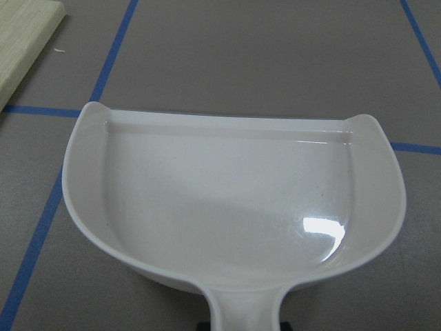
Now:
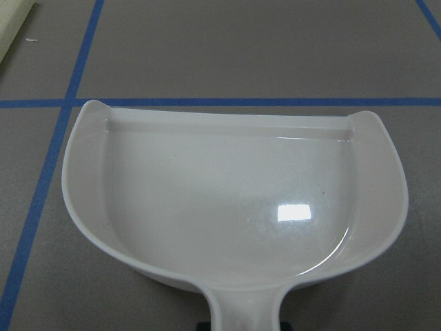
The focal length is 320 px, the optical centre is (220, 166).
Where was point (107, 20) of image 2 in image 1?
[131, 39]
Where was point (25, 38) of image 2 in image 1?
[53, 49]
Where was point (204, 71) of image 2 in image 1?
[218, 96]
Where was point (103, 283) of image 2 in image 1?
[104, 290]
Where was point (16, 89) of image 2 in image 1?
[40, 97]
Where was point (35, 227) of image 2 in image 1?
[46, 231]
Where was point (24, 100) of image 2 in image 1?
[47, 108]
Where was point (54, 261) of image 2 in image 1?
[61, 265]
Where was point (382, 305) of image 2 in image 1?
out of view
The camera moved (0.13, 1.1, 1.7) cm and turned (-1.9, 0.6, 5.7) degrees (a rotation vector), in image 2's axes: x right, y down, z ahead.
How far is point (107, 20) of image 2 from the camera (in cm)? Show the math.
In image 1: (131, 39)
Lens distortion: small
With the camera's turn undone = (131, 39) rotated by (1.9, -0.6, -5.7) degrees = (113, 36)
Parallax in y = 36 − 20 = 16 px
Pixels from centre = 36 − 166 = -130 px
Depth = (focal length × move down − pixels from centre × move ahead) ÷ parallax = (320 × 1.1 − (-130) × 1.7) ÷ 16 = (352 − (-221)) ÷ 16 = 573 ÷ 16 = 35.8 cm
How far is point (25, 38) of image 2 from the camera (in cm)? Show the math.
In image 1: (53, 49)
Lens distortion: small
With the camera's turn undone = (53, 49) rotated by (1.9, -0.6, -5.7) degrees = (35, 54)
Parallax in y = 54 − 38 = 16 px
Pixels from centre = 54 − 166 = -112 px
Depth = (focal length × move down − pixels from centre × move ahead) ÷ parallax = (320 × 1.1 − (-112) × 1.7) ÷ 16 = (352 − (-190.4)) ÷ 16 = 542.4 ÷ 16 = 33.9 cm
